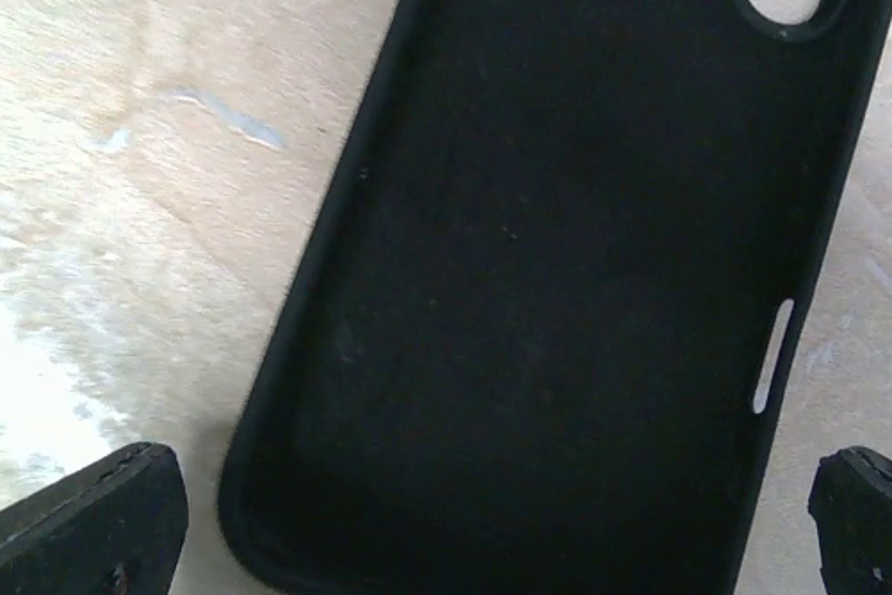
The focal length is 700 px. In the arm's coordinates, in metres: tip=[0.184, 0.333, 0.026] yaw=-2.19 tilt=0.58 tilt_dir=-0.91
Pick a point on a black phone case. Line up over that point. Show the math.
Black phone case: at (501, 446)
Where the gripper would land: (482, 469)
Gap right in the image ≈ 0.003 m
Gap up in the image ≈ 0.003 m
Image right, in the arm's axes = (cos(yaw), sin(yaw)) = (cos(-2.19), sin(-2.19)) = (-0.580, -0.814)
Image up, in the arm's axes = (-sin(yaw), cos(yaw)) = (0.814, -0.580)
Move = gap right × image right + gap up × image up = 0.003 × (-0.580, -0.814) + 0.003 × (0.814, -0.580) = (0.001, -0.004) m
Goal = tip + move = (0.184, 0.333) + (0.001, -0.004) = (0.185, 0.329) m
Distance to move = √(0.001² + (-0.004)²) = 0.004 m
Lined up already (within 0.02 m)? 0.004 < 0.02, so yes
